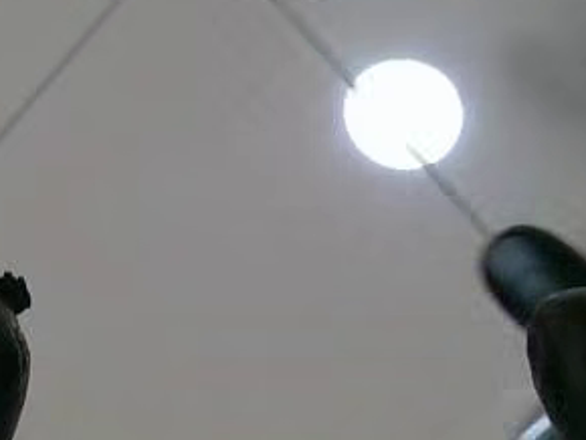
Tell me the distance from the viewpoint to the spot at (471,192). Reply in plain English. Looks like 672 mm.
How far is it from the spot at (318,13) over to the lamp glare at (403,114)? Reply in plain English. Looks like 108 mm.
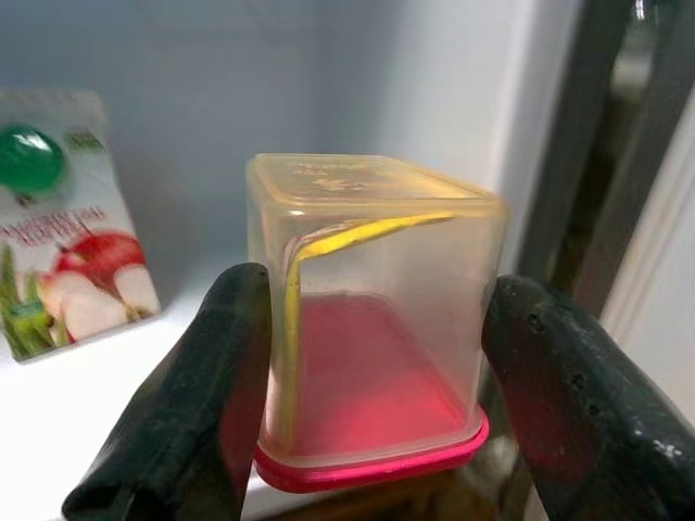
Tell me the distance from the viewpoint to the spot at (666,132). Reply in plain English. Looks like 115 mm.
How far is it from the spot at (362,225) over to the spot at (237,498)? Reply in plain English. Looks like 51 mm.
